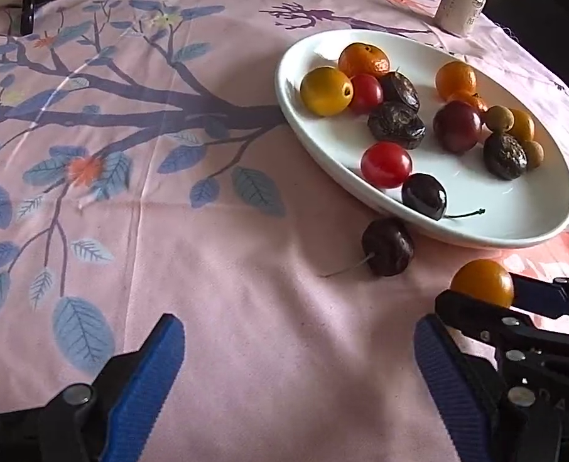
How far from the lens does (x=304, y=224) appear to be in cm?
21.9

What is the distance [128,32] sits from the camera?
0.33 m

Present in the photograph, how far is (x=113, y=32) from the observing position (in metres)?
0.33

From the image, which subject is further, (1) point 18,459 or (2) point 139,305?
(2) point 139,305

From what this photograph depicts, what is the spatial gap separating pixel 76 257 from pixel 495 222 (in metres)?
0.26

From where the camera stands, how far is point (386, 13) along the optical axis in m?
0.48

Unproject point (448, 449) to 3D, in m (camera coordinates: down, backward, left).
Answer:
(0.104, -0.149, -0.076)

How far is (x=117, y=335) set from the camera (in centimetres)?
16.1

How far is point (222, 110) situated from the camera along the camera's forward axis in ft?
0.88

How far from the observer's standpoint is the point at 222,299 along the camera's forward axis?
182 mm

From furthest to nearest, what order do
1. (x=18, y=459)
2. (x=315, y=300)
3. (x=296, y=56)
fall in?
(x=296, y=56) → (x=315, y=300) → (x=18, y=459)

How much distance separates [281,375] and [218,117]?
0.18 metres

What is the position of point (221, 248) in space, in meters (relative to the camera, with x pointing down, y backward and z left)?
(0.009, -0.199, 0.033)

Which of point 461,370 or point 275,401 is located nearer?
point 461,370

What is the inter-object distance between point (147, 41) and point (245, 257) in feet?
0.85

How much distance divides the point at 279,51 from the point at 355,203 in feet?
0.61

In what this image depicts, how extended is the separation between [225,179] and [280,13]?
284 millimetres

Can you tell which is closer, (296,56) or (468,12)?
(296,56)

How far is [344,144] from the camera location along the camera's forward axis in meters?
0.26

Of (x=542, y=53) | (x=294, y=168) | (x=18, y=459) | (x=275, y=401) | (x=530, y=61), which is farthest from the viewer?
(x=542, y=53)

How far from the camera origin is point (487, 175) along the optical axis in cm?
27.1

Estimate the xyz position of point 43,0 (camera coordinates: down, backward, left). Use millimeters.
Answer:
(-292, -359, 315)

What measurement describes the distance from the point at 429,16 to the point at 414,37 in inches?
6.08
